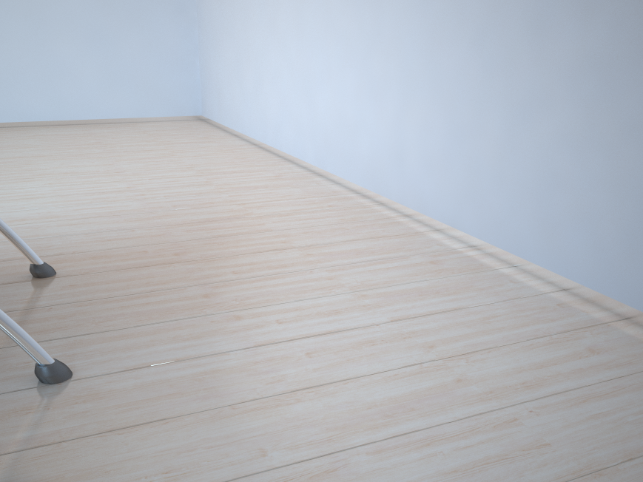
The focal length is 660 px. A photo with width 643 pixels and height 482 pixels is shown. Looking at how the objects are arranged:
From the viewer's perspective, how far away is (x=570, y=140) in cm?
203

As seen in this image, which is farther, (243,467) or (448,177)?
(448,177)

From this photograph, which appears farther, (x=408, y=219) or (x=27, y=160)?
(x=27, y=160)

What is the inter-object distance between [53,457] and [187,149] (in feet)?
11.9

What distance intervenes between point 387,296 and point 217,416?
81 cm

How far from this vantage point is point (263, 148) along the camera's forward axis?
188 inches

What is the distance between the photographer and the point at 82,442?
4.29ft

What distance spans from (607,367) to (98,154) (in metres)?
3.74

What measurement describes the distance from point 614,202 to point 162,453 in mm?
1418

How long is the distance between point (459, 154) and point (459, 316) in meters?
0.87

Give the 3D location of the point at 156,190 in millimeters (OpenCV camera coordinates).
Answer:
(-863, -265, 3454)

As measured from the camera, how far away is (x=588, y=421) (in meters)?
1.38

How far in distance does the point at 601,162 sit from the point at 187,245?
1.51 metres

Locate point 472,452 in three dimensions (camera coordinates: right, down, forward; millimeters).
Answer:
(296, 416, 1278)

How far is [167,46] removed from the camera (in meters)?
6.08

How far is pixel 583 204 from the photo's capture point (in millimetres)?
2007

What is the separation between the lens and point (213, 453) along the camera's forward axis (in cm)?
127

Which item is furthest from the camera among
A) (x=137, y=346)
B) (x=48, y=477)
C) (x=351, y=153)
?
(x=351, y=153)

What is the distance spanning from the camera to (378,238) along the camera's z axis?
2.66m

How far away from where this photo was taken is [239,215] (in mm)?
2983

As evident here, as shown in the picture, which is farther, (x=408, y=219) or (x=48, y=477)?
(x=408, y=219)

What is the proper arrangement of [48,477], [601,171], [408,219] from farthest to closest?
[408,219] > [601,171] > [48,477]

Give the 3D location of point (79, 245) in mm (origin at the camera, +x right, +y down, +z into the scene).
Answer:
(-931, 16, 2544)
